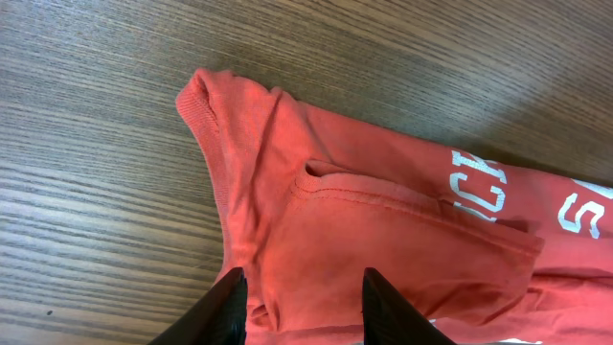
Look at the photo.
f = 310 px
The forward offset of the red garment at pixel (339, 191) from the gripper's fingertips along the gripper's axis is 87mm.
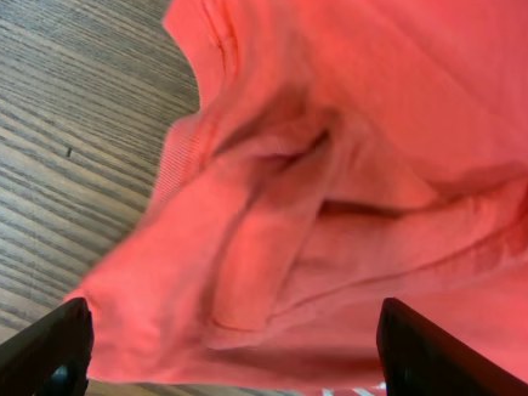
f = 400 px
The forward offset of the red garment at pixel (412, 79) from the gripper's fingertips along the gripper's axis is 114mm.
